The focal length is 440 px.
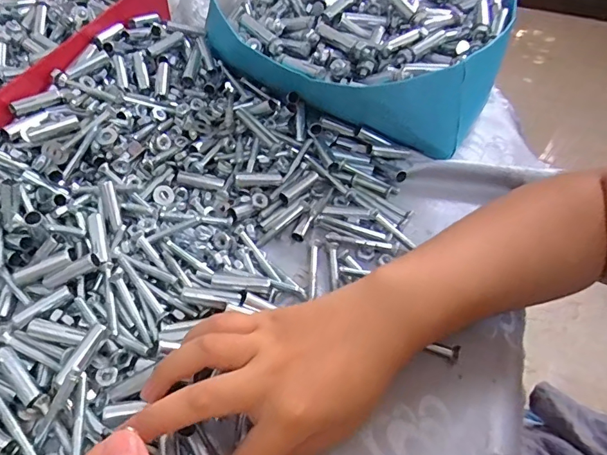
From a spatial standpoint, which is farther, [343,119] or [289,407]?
[343,119]

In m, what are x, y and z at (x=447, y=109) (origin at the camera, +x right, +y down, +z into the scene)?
(0.121, -0.101, 0.383)

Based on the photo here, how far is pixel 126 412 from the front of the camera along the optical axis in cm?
23.7

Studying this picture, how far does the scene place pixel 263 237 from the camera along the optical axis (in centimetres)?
34.2

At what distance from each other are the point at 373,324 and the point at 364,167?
0.575ft

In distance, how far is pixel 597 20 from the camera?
7.675 ft

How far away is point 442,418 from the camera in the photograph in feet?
0.925

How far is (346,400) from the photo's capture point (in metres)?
0.232

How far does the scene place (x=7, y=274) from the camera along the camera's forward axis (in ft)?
0.940

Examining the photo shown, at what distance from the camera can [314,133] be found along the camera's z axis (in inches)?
15.74

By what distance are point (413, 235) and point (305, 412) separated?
184mm

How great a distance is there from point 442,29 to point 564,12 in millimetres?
2454

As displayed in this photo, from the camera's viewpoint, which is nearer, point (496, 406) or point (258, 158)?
point (496, 406)

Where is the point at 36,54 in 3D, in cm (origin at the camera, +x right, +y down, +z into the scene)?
(-25.0, -16.2, 38.2)

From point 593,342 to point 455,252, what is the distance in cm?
108.3

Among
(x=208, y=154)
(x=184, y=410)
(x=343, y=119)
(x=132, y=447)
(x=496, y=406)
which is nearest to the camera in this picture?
(x=132, y=447)

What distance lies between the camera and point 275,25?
382 mm

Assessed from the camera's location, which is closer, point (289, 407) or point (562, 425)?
point (289, 407)

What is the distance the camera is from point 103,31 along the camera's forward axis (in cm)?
39.3

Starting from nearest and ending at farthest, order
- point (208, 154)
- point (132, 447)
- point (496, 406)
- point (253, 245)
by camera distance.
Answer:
point (132, 447) < point (496, 406) < point (253, 245) < point (208, 154)

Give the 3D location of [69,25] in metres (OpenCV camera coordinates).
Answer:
(-0.228, -0.198, 0.401)

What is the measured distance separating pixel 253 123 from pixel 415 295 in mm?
207

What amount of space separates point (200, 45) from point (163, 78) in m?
0.057
